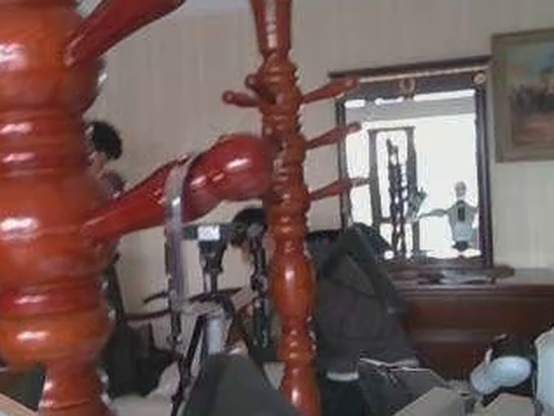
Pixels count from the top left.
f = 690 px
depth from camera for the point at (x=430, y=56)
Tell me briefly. Somewhere near 3.53 metres.
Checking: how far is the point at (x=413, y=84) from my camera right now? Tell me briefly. Somewhere near 3.49 metres.
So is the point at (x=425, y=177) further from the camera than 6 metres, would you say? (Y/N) N
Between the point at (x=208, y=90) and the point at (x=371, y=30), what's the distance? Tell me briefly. Estimated: 0.89 metres.
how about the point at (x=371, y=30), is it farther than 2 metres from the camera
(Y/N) Y
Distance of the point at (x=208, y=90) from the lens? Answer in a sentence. That's 3.74 metres.
